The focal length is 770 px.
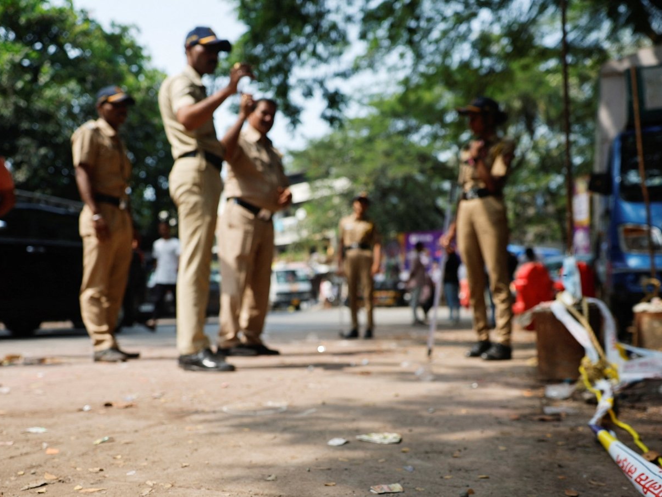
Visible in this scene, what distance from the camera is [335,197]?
107 feet

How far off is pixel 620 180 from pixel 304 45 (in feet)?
17.7

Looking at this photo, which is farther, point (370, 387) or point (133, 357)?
point (133, 357)

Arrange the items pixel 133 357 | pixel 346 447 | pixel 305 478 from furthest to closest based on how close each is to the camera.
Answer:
pixel 133 357, pixel 346 447, pixel 305 478

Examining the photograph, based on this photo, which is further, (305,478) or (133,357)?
(133,357)

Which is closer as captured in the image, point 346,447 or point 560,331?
point 346,447

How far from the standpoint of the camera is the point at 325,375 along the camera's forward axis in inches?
203

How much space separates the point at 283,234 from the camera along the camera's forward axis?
61.7 meters

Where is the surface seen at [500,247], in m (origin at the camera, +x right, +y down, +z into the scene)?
(1.34, -0.01, 6.03)

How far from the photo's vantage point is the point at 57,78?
70.7 ft

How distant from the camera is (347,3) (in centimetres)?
1134

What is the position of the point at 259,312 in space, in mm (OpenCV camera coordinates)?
(-587, 530, 6414)

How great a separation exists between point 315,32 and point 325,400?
26.8 ft

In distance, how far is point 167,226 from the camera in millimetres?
12105

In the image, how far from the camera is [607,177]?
806 centimetres

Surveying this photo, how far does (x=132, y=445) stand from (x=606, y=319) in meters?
2.68

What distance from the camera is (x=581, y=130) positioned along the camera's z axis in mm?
23494

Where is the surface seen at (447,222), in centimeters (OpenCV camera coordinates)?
(96, -22, 635)

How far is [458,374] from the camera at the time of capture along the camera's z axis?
5287mm

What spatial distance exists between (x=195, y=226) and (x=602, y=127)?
19.8 ft

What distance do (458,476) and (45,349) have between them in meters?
6.26

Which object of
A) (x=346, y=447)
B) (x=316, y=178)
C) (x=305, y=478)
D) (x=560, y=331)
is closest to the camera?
(x=305, y=478)

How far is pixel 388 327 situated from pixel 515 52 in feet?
17.0
